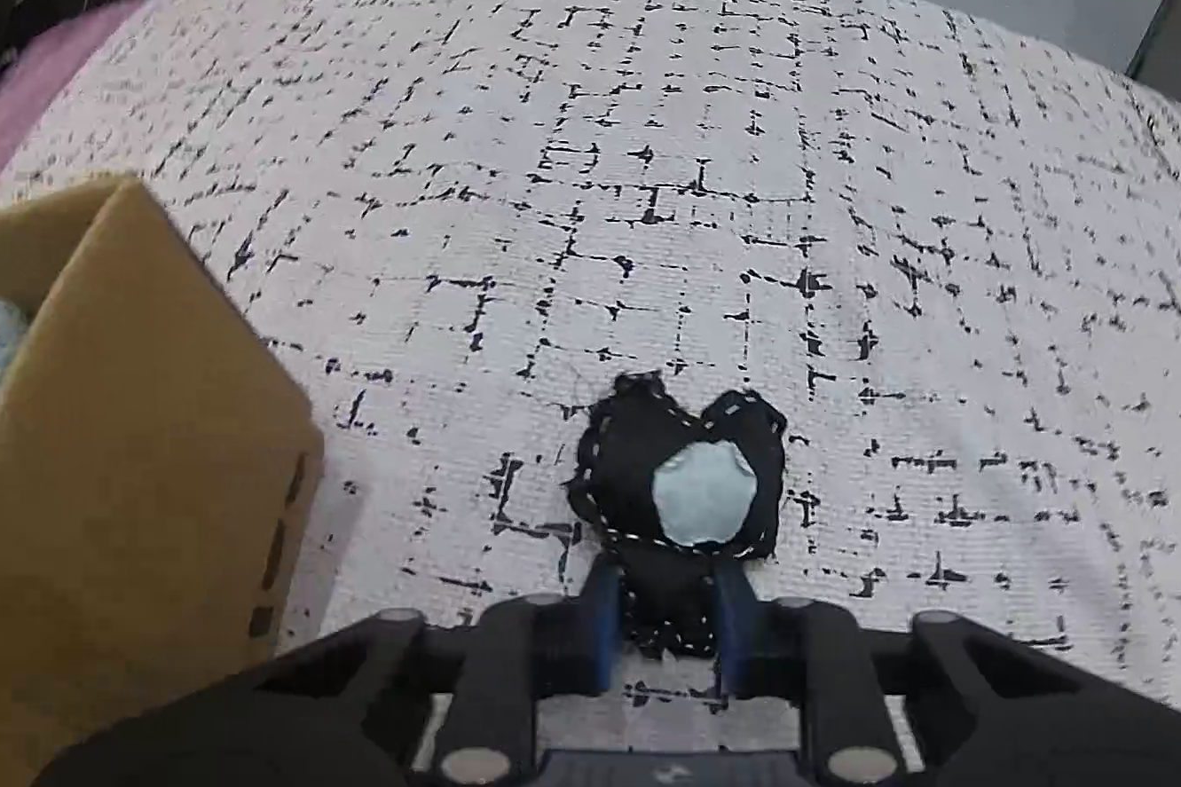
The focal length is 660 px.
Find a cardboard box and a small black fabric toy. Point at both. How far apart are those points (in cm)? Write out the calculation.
Cardboard box: at (121, 462), depth: about 8.0 cm
Small black fabric toy: at (680, 480), depth: about 15.6 cm
Gap in the image plane: about 9.2 cm
Depth gap = 15.6 - 8.0 = 7.6 cm
Distance = sqrt(gap in the image plane^2 + depth gap^2) = sqrt(9.2^2 + 7.6^2) = 11.9 cm
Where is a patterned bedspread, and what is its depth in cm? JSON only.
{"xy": [768, 196], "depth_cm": 24.1}
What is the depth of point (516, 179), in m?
0.237
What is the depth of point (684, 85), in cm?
27.9
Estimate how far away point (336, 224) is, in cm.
22.1
